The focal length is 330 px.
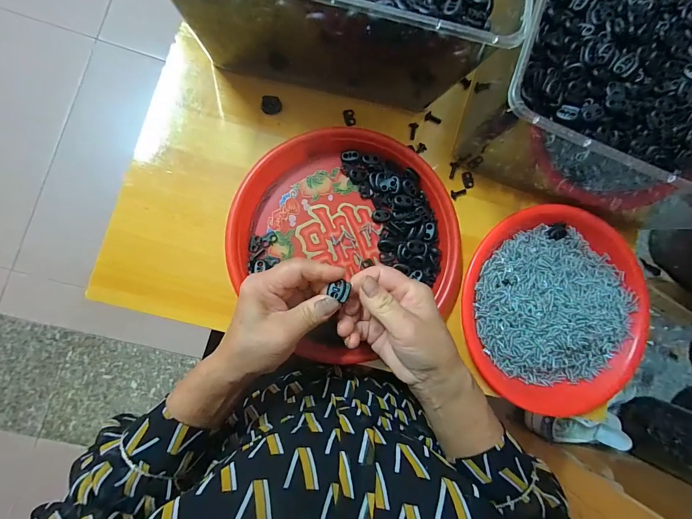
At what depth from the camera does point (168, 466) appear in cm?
26.9

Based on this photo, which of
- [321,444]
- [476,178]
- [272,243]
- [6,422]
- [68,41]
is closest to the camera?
[321,444]

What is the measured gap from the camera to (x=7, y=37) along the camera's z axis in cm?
105.4

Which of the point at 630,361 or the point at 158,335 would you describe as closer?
the point at 630,361

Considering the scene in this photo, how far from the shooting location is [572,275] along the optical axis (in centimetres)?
37.1

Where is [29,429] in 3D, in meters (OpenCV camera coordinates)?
(-0.734, 0.392, 0.758)

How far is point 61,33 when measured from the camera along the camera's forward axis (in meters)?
1.168

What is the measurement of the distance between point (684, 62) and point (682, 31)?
0.112 feet

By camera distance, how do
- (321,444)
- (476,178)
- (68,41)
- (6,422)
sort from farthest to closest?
1. (68,41)
2. (6,422)
3. (476,178)
4. (321,444)

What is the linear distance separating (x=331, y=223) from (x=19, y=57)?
144.3cm

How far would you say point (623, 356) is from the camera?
38.9cm

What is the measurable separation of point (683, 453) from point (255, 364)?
1.103 meters

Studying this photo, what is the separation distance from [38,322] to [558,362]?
42.80 inches

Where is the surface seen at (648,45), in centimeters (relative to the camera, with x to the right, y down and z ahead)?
(31.3, -22.2, 33.9)

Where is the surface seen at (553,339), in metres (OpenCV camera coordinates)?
(0.224, 0.086, 0.355)

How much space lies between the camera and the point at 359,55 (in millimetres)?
366

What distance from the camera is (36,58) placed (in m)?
1.123

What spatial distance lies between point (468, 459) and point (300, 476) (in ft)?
0.543

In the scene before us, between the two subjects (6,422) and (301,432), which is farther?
(6,422)

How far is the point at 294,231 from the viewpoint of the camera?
0.354 meters

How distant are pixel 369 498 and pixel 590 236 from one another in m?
0.378

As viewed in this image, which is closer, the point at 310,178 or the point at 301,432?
the point at 301,432

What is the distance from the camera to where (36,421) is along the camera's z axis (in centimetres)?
76.1
